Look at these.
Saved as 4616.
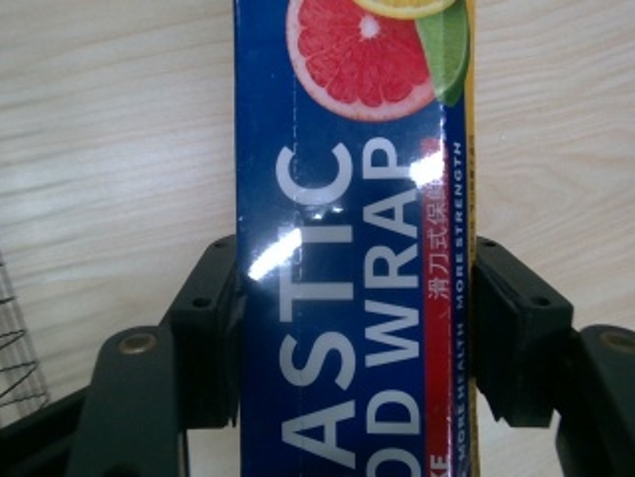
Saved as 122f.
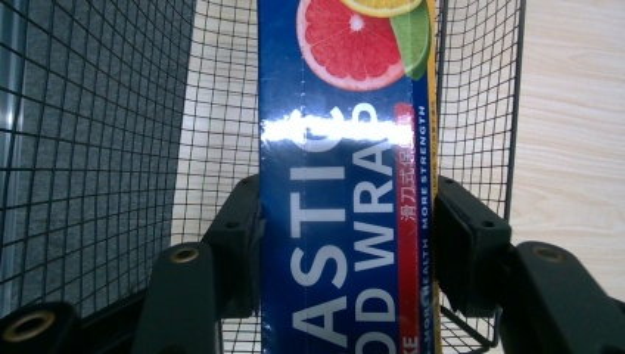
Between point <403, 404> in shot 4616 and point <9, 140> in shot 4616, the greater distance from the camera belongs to point <9, 140> in shot 4616.
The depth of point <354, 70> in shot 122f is 3.3 inches.
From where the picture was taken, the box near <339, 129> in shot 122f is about 3.3 inches away.
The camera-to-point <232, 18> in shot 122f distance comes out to 12.6 inches.
